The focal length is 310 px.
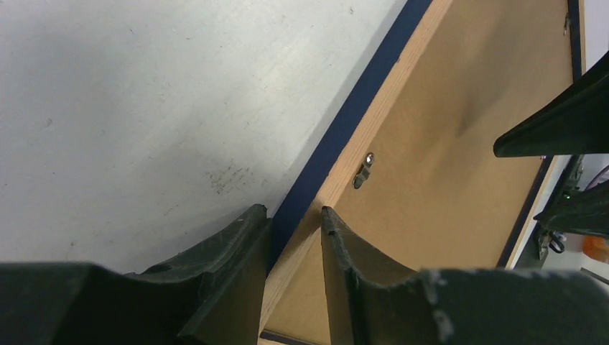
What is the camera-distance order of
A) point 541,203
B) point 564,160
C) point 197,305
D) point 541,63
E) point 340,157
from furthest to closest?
point 564,160
point 541,203
point 541,63
point 340,157
point 197,305

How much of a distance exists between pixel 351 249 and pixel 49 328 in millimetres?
71

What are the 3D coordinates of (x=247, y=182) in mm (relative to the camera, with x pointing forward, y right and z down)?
(142, -25, 3)

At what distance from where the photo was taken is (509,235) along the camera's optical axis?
397mm

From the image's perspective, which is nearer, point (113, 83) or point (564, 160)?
point (113, 83)

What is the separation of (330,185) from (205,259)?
0.283 ft

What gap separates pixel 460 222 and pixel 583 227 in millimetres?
124

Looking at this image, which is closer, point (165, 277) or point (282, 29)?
point (165, 277)

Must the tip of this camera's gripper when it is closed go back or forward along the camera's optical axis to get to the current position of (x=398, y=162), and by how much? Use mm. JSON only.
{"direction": "forward", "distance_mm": 52}

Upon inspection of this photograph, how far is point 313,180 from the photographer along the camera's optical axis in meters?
0.156

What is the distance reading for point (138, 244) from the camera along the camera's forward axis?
0.118 m

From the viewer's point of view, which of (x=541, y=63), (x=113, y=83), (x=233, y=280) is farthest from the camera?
(x=541, y=63)

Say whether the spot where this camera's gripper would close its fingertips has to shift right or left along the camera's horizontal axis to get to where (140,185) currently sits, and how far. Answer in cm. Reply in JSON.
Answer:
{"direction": "left", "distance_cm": 5.5}

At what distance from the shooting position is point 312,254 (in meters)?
0.170

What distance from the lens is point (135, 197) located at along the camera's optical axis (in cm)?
11.3

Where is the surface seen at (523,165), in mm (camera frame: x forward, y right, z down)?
(364, 261, -13)

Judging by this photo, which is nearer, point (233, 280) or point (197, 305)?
point (197, 305)

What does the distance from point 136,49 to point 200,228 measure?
7.2 centimetres

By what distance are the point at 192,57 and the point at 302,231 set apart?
90mm

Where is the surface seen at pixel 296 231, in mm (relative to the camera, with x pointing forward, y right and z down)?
(149, -3, 26)

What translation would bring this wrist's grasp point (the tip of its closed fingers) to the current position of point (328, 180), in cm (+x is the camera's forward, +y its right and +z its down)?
(0.5, 1.8, -1.5)

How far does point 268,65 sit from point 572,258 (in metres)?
0.902

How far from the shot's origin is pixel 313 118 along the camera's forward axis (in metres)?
0.157

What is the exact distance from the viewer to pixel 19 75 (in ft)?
0.285

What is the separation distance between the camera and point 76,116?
9.7 centimetres

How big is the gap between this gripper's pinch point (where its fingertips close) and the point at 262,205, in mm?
15

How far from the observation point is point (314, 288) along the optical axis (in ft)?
0.582
